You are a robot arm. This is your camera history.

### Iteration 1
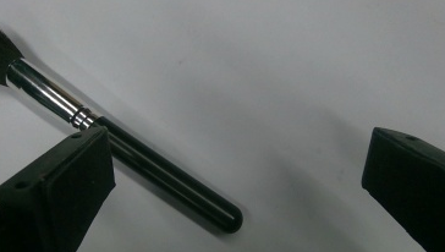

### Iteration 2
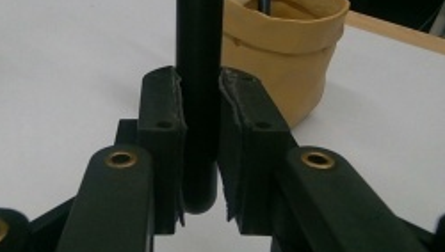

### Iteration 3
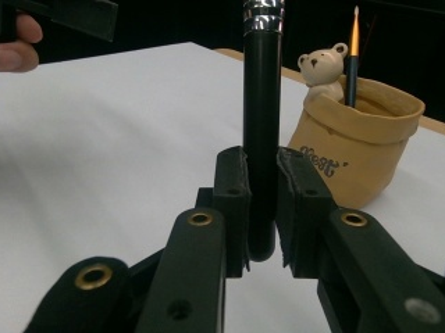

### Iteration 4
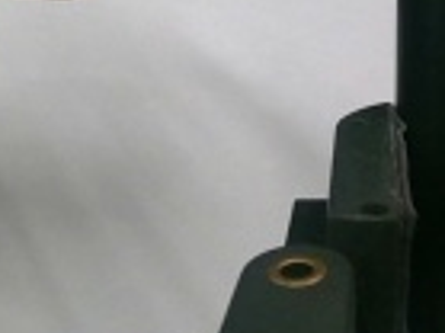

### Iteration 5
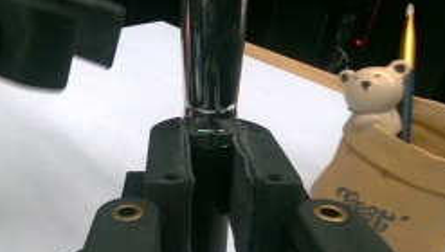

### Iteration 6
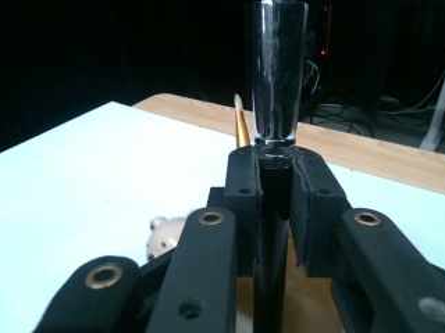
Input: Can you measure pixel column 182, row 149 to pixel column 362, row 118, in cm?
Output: 164.5 cm
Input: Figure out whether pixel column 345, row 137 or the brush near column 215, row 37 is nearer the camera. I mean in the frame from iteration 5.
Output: the brush near column 215, row 37
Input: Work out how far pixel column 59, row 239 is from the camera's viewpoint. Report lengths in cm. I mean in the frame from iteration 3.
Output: 18.8 cm
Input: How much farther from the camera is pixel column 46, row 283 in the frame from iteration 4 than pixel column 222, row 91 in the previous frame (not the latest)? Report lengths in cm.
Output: 13.5 cm
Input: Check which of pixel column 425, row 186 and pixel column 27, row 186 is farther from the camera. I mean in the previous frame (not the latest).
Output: pixel column 27, row 186
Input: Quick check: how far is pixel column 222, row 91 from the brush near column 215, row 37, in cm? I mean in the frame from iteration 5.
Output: 1.1 cm
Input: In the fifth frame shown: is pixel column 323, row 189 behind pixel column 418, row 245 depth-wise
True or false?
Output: true
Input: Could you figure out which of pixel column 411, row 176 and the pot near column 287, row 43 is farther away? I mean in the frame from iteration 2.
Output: pixel column 411, row 176
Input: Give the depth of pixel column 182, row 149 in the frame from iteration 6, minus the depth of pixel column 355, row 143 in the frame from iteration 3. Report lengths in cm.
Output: 17.4 cm
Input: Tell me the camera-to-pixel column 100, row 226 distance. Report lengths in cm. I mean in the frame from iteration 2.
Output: 5.0 cm
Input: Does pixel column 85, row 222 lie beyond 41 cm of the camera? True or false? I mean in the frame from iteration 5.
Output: false
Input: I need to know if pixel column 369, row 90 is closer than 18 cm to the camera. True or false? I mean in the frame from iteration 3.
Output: false
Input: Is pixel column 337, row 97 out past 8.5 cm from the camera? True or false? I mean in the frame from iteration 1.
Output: true
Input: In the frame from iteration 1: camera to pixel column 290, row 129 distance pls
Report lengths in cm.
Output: 12.7 cm
